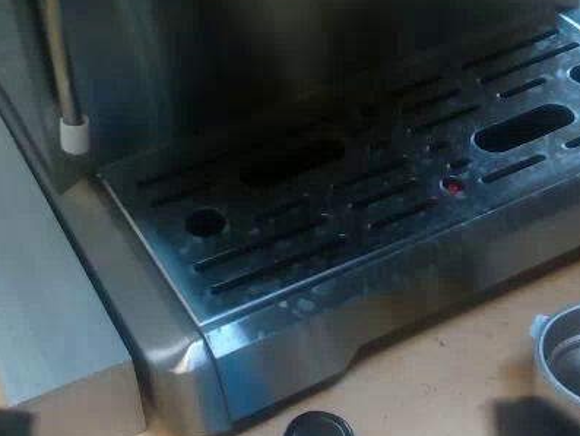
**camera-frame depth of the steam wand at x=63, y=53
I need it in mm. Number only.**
372

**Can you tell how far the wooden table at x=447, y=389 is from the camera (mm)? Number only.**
401

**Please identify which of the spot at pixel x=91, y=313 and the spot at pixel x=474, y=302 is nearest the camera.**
spot at pixel x=91, y=313

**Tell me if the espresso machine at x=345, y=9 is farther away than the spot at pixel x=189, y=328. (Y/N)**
Y

